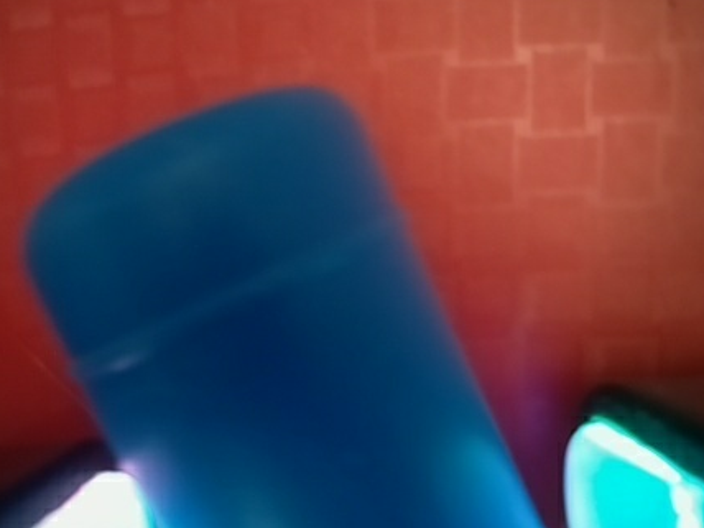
Q: What's the camera depth reading for the point at (510,114)? Round it. Don't use digits.
A: eight centimetres
Q: depth from camera for the point at (566,362)
Round it. Don't use digits.
A: nine centimetres
Q: Depth of the point at (528,290) from the viewer? Round it. Don't use digits.
A: eight centimetres
Q: What's the depth to the point at (589,189)? Round it. Don't use digits.
A: eight centimetres
